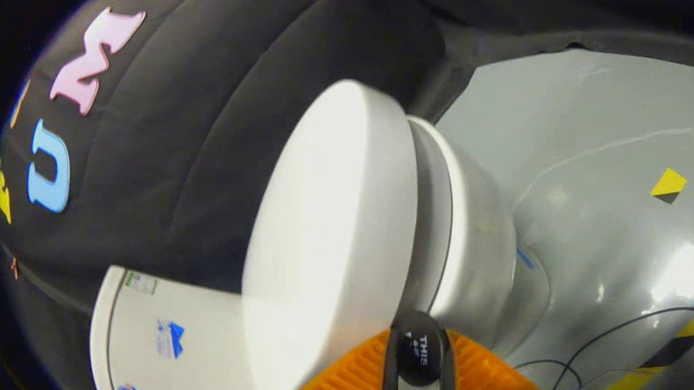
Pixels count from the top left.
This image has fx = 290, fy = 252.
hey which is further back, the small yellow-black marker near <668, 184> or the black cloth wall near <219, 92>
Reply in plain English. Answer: Of the small yellow-black marker near <668, 184> and the black cloth wall near <219, 92>, the one with the larger depth is the black cloth wall.
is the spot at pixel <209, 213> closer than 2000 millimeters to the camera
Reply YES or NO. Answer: YES
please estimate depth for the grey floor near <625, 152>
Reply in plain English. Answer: Along the camera's viewing axis, the grey floor near <625, 152> is 246 millimeters out.
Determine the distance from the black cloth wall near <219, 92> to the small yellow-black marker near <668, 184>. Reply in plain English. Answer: The black cloth wall near <219, 92> and the small yellow-black marker near <668, 184> are 846 millimeters apart.
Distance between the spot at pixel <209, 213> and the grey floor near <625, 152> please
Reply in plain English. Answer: The distance separating the spot at pixel <209, 213> and the grey floor near <625, 152> is roughly 897 millimeters.
